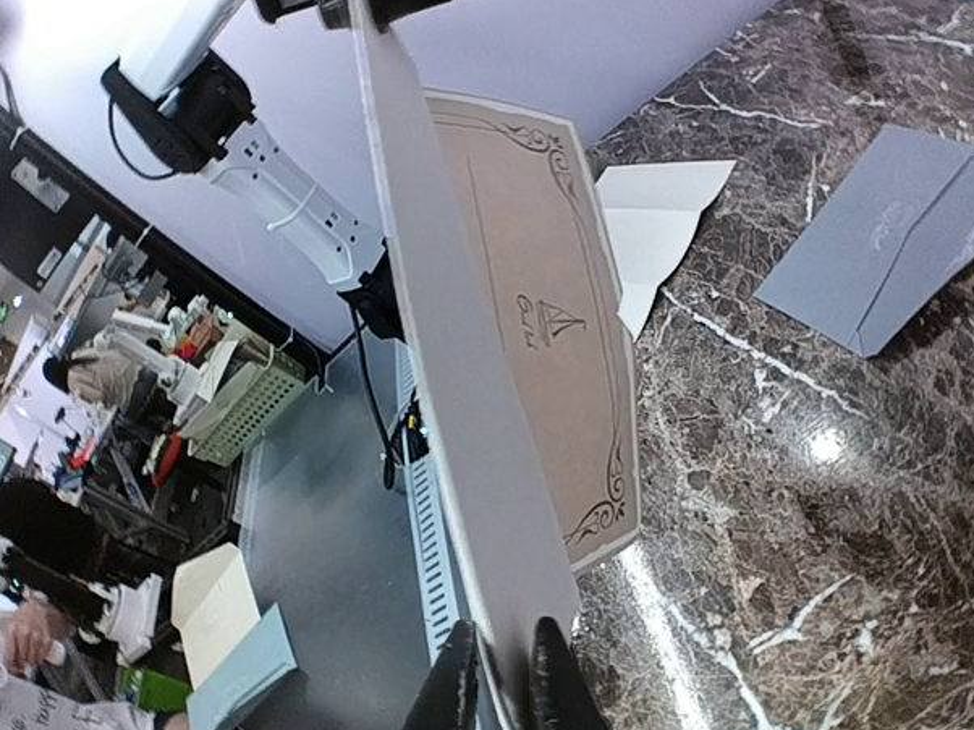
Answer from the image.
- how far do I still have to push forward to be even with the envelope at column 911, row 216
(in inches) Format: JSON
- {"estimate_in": 11.0}
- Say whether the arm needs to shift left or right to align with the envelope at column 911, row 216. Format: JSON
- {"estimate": "right"}
